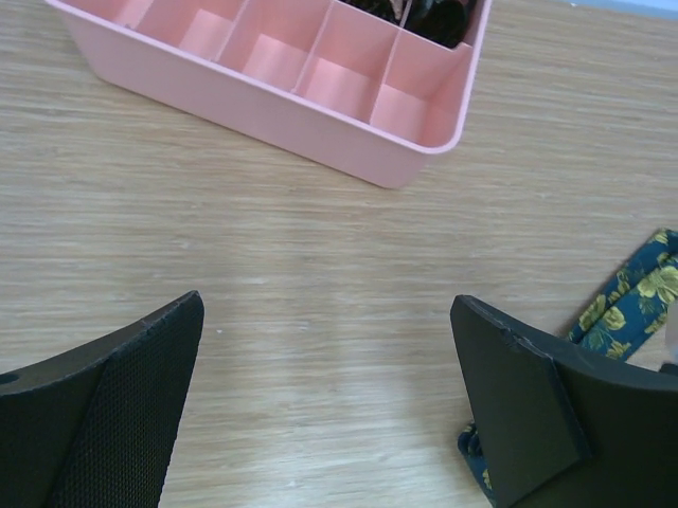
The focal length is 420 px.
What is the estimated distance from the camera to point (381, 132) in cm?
28.7

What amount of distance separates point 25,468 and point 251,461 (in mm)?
244

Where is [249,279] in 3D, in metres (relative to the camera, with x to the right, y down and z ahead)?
(-0.069, 0.018, 0.319)

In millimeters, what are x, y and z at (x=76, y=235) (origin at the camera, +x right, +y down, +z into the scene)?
(-192, -15, 301)

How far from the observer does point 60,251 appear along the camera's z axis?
0.296 m

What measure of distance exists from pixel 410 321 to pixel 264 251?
13.0cm

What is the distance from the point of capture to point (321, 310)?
12.79 inches

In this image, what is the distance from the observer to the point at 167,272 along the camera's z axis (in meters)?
0.308

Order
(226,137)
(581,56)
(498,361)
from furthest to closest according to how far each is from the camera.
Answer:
(581,56)
(226,137)
(498,361)

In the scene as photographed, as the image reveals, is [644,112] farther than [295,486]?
Yes

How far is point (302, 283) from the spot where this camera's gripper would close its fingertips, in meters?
0.181

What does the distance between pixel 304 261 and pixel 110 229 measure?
0.482 ft

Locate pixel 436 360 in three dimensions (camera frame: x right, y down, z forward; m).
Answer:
(0.078, 0.083, 0.334)

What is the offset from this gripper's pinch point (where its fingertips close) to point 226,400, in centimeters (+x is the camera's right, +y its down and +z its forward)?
(-7.6, 8.3, 14.1)

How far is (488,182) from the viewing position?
397mm

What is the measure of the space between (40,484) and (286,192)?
0.967 feet

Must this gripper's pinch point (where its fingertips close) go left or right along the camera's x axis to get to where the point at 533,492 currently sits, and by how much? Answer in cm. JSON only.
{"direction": "right", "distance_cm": 4.8}

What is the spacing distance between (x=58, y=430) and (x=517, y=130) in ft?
1.479

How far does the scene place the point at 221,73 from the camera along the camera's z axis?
277 mm

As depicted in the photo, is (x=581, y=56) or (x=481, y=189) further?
(x=581, y=56)

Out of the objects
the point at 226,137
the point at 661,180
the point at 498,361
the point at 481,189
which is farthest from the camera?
the point at 661,180

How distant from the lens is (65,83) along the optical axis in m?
0.334

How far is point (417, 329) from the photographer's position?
0.338 metres

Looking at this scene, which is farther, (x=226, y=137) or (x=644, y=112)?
(x=644, y=112)

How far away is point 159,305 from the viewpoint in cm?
30.0

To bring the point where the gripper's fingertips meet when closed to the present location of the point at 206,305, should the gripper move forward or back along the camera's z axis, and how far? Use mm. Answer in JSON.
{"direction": "forward", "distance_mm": 158}

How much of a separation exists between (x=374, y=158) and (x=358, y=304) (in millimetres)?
115
